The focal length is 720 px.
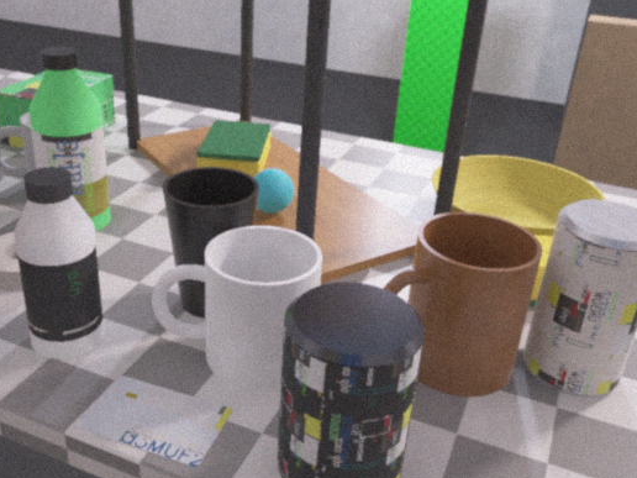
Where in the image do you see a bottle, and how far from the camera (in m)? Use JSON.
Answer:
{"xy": [70, 131], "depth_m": 0.606}

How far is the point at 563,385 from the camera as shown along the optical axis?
50.1 centimetres

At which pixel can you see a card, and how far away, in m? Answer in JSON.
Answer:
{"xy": [156, 420], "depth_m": 0.452}

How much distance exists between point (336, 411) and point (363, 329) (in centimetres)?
4.4

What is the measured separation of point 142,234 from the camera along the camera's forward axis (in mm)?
663

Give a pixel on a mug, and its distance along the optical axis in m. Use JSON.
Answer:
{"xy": [245, 305], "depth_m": 0.454}

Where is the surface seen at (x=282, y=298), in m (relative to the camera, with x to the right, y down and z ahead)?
(-0.023, 0.038, 0.454)

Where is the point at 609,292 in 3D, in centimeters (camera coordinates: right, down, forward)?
(18.1, 3.3, 46.1)

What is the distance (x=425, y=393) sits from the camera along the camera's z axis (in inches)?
19.54

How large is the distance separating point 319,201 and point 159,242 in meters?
0.168

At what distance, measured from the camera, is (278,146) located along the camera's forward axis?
2.781 feet

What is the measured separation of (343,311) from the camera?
15.01 inches

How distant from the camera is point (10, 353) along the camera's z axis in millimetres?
499

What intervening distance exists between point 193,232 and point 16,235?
0.119 m

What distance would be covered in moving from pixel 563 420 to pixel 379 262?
0.214 m

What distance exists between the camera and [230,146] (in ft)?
2.493

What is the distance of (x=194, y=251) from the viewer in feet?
1.698
